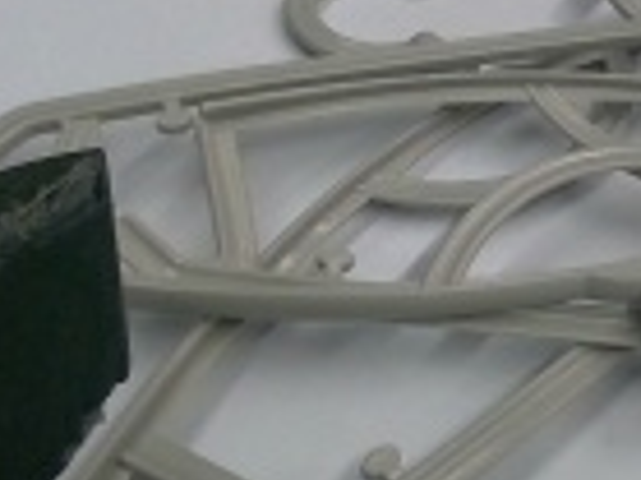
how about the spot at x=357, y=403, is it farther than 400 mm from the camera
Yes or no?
No

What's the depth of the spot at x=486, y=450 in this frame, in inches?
~10.3 in

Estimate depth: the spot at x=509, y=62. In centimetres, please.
~35.3 cm

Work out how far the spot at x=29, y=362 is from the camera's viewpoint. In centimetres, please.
~7.9 cm

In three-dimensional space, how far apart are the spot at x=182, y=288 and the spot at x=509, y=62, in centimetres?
~14.3 cm

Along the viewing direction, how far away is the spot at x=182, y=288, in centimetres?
~29.1 cm

